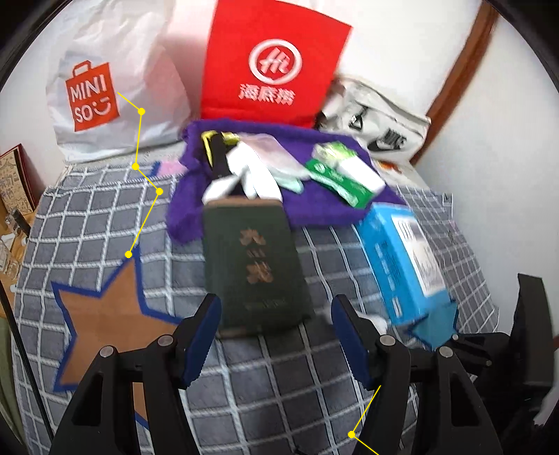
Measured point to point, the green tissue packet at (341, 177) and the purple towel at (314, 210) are 12.1 cm apart.
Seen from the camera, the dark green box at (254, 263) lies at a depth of 16.3 cm.
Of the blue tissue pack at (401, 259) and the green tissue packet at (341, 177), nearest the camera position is the blue tissue pack.
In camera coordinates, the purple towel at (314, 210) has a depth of 25.3 cm.
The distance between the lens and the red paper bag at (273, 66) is 26.2 cm.
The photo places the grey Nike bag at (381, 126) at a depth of 38.5 cm.
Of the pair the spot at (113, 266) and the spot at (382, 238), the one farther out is the spot at (382, 238).
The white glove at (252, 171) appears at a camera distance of 23.0 cm.
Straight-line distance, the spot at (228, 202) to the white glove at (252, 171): 6.0 cm.
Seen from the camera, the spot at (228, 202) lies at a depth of 19.0 cm.
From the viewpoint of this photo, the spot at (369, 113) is 36.8 cm away.
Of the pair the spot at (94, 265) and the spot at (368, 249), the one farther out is the spot at (368, 249).
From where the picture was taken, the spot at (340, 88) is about 34.6 cm away.
